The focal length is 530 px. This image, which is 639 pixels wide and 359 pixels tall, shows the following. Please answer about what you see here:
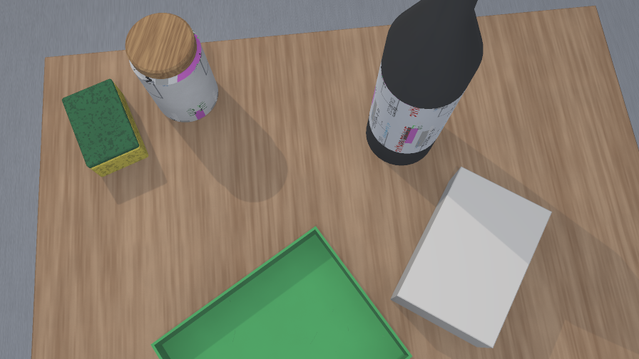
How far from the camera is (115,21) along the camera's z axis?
1.651 metres

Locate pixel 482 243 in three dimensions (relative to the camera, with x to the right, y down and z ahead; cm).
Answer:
(15.5, 6.1, 50.4)

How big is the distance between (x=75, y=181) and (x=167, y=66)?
0.612 ft

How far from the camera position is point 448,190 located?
52.3cm

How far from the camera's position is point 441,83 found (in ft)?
1.309

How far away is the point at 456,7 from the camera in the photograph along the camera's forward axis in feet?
1.120

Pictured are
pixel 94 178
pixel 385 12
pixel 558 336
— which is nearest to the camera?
pixel 558 336

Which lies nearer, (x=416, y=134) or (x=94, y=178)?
(x=416, y=134)

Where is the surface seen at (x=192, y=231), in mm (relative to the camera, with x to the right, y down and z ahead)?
(-135, 55, 560)

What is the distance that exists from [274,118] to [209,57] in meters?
0.110

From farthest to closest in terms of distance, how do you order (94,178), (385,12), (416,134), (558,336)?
(385,12), (94,178), (558,336), (416,134)

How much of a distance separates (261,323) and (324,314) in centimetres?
6.4

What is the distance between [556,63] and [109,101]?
1.656 ft

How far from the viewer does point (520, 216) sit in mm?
512

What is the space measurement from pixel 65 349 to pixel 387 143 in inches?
14.98

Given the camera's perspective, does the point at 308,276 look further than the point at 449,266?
Yes

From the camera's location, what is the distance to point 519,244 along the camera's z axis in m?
0.504

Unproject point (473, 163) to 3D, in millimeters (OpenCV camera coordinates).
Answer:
(169, -18, 582)

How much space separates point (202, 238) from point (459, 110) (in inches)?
12.54

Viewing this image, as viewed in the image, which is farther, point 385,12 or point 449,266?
point 385,12

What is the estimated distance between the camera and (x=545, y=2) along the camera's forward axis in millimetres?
1672

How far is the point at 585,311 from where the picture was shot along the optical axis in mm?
537

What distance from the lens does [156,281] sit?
545 mm
